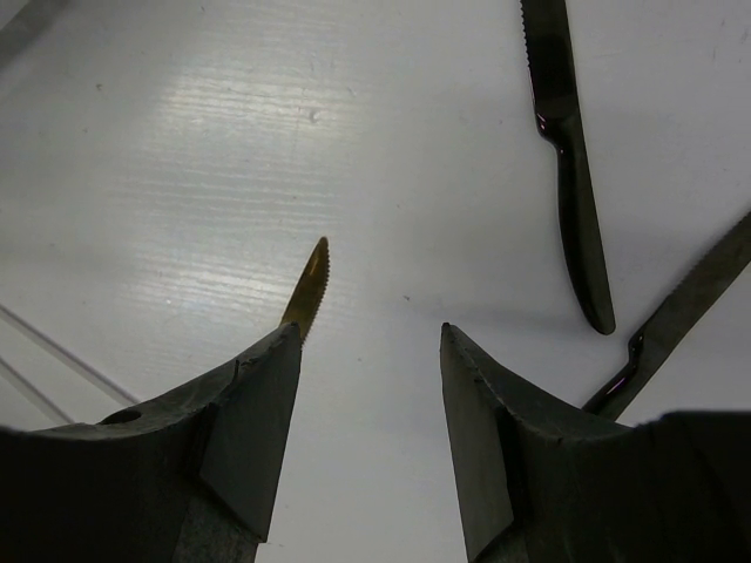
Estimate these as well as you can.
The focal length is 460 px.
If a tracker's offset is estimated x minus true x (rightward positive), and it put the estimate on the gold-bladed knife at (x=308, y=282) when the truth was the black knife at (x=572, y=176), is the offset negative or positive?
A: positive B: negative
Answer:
B: negative
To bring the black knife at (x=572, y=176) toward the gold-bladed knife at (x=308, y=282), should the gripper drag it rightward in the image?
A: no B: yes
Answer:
A: no
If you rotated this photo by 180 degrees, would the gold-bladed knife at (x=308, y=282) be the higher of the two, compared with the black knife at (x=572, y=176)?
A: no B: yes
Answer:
B: yes
